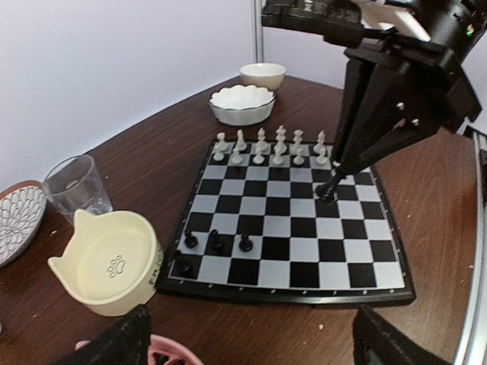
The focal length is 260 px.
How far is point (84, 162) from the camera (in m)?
0.312
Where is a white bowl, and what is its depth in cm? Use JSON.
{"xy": [247, 100], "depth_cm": 56.9}
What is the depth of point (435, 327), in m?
0.201
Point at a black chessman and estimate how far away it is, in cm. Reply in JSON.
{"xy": [190, 241], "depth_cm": 28.2}
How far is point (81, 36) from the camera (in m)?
0.384
